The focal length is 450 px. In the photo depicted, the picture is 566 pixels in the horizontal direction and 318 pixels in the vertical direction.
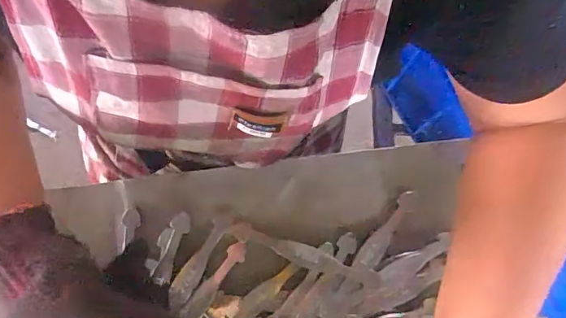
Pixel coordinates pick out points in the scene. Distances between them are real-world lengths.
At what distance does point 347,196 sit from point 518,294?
0.588 feet

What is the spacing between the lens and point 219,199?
1.442 feet

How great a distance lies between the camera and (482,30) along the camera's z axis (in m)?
0.315

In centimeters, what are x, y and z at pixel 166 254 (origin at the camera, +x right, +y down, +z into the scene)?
(-11.2, 9.1, 42.3)

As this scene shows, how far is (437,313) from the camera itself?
1.068 feet

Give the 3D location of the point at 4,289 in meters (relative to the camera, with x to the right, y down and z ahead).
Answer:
(-0.173, 0.081, 0.269)

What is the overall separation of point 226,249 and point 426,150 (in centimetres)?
22.2

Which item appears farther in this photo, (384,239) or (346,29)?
(384,239)

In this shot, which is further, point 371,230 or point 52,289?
point 371,230

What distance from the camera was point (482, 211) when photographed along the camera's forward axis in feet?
1.105

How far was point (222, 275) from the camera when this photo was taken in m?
0.426

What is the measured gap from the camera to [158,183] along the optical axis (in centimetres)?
43.9

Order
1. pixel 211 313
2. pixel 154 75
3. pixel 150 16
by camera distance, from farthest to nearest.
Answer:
pixel 211 313, pixel 154 75, pixel 150 16

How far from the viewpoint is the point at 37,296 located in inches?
10.51

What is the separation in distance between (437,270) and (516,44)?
235 millimetres

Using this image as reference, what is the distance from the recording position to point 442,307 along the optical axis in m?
0.323

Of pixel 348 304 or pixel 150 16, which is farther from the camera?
pixel 348 304

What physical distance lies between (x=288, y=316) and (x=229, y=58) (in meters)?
0.255

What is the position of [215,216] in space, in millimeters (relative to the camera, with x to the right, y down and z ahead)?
(-66, 56, 436)

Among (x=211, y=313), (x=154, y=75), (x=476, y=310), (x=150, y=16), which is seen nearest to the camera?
(x=150, y=16)

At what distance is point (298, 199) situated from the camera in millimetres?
449

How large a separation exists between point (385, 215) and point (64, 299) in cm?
29.6

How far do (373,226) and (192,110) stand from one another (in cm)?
22.7
